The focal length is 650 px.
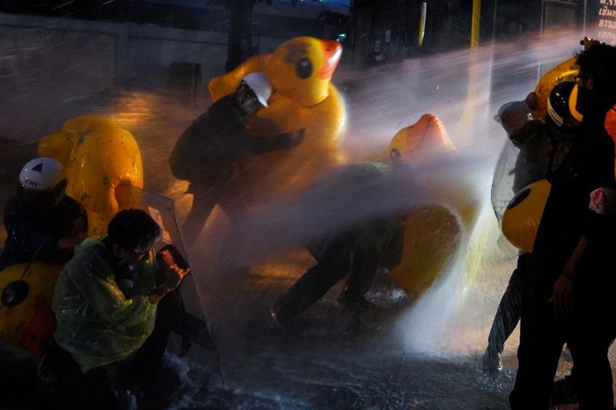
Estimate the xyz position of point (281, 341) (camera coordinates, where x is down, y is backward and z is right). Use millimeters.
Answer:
(971, -4580, -186)

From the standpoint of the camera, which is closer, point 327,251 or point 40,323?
point 40,323

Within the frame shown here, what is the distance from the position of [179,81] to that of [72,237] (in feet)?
38.9

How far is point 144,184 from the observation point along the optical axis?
819 cm

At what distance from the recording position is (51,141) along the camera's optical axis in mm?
4552

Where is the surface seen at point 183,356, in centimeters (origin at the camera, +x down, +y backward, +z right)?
(94, -401, -78)

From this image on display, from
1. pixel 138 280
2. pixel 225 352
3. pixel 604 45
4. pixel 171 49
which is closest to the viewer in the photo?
pixel 604 45

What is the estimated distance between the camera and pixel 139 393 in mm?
3702

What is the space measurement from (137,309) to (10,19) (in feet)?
58.1

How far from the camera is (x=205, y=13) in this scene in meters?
25.7

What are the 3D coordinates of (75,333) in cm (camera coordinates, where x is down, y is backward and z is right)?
(66, -333, -120)

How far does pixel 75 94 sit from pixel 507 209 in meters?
16.1

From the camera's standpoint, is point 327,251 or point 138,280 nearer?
point 138,280

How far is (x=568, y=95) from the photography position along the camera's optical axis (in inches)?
126

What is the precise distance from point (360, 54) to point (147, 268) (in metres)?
6.52

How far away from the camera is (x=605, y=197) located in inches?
97.7

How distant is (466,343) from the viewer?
15.3 ft

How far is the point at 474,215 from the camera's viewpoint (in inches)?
192

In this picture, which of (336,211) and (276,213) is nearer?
(336,211)

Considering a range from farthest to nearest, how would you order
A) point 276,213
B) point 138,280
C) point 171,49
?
point 171,49
point 276,213
point 138,280

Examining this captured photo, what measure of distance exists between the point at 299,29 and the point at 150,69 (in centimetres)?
734

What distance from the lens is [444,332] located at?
192 inches

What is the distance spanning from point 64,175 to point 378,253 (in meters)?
2.28
